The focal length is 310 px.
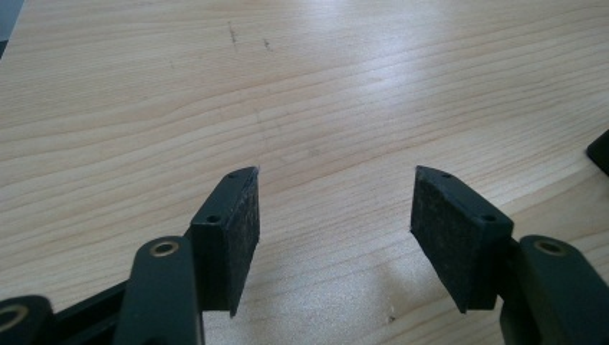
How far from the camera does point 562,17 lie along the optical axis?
23.4 cm

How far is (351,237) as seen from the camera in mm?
131

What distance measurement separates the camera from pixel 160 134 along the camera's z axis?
0.167 m

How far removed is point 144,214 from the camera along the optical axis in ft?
0.454

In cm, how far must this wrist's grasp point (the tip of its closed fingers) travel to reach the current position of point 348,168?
4.1

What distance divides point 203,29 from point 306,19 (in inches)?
3.05

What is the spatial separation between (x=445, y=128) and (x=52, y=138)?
0.695 feet

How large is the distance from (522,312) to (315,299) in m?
0.070

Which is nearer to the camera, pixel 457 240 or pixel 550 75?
pixel 457 240

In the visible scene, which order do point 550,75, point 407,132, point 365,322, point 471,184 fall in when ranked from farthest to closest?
point 550,75
point 407,132
point 471,184
point 365,322

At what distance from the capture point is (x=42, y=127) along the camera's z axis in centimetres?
17.1

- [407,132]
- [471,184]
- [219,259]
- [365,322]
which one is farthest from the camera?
[407,132]

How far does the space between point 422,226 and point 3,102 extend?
0.784 ft

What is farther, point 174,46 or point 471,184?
point 174,46

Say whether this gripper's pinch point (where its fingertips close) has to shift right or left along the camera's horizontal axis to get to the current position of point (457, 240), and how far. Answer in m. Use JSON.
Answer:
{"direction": "right", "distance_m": 0.028}

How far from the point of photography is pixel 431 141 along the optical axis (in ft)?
0.532

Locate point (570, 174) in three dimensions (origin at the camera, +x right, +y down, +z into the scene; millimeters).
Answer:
(128, 1, 148)

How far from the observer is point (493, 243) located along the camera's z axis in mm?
70

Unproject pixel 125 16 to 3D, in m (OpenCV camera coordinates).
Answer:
(-0.140, -0.121, 0.241)

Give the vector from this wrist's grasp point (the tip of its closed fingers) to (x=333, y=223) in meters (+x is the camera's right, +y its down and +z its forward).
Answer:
(0.003, 0.015, 0.021)

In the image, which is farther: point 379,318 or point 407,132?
point 407,132

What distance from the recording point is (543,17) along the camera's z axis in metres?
0.235

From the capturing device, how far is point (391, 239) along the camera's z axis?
0.130 m

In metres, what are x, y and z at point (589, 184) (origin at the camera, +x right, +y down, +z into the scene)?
(0.133, 0.006, 0.145)

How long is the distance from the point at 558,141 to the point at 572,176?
23 mm

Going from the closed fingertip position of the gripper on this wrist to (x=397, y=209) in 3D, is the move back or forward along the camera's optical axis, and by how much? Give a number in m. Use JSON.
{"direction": "forward", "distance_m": 0.025}

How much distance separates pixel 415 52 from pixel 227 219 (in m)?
0.189
